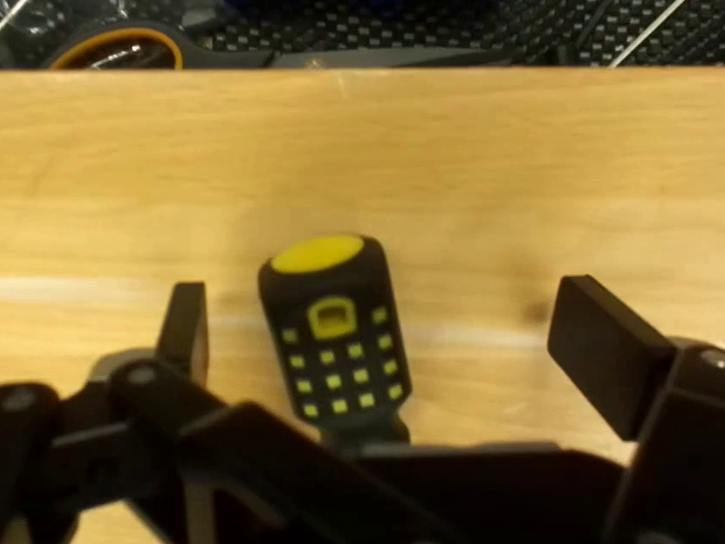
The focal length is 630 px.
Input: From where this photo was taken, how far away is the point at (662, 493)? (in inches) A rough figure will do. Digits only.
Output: 3
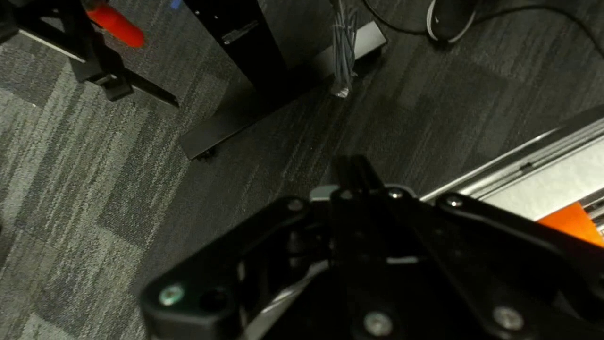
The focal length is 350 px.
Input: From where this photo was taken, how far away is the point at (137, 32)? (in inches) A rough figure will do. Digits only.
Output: 15
